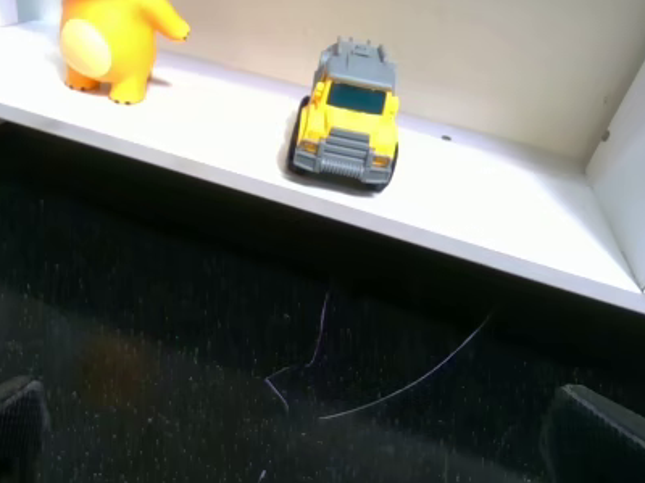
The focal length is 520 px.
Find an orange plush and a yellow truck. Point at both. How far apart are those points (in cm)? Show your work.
Orange plush: at (115, 33), depth ≈ 34.3 cm
Yellow truck: at (349, 110), depth ≈ 29.4 cm
Gap across the image ≈ 16.0 cm
Depth gap = 34.3 - 29.4 = 4.9 cm
Total distance = √(gap across the image² + depth gap²) = √(16.0² + 4.9²) = 16.7 cm
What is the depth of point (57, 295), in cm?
33.6
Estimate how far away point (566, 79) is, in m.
0.403
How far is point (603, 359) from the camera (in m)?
0.364
